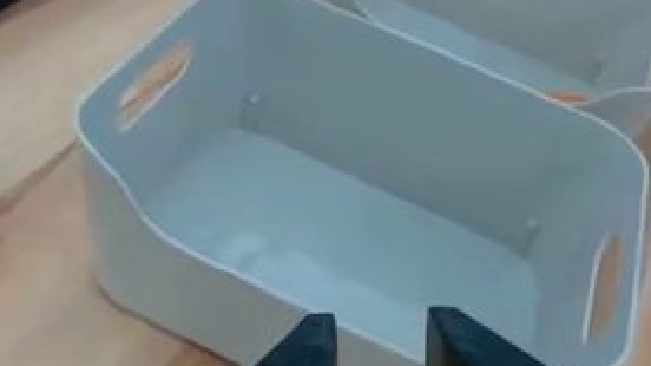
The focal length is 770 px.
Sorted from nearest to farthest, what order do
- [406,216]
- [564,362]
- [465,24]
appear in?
[564,362] < [406,216] < [465,24]

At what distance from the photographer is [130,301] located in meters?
0.291

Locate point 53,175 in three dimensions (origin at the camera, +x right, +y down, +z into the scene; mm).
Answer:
(-121, -3, 335)

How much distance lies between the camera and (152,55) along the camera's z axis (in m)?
0.290

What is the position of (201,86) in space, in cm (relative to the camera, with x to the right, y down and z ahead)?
(-5.5, -4.2, 33.7)

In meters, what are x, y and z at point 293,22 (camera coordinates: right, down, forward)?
(-0.015, -0.072, 0.345)

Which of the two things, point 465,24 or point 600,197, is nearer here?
point 600,197

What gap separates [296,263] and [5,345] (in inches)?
4.81

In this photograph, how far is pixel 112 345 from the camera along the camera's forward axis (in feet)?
0.926

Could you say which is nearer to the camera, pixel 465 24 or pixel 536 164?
pixel 536 164

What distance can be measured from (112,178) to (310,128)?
142 millimetres

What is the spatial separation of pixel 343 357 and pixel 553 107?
0.481 ft

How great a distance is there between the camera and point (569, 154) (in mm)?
339

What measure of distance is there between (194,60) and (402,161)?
0.110 metres

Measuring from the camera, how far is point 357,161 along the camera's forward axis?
0.377 m

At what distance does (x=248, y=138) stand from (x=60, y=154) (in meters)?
0.090

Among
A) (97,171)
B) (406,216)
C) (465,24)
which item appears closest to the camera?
(97,171)

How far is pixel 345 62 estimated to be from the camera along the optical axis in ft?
1.149

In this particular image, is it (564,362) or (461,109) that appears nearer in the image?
(564,362)

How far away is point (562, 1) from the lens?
47.4 cm

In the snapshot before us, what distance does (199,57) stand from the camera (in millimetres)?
327

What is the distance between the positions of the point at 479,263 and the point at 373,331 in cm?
7.4

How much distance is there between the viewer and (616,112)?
1.181 feet
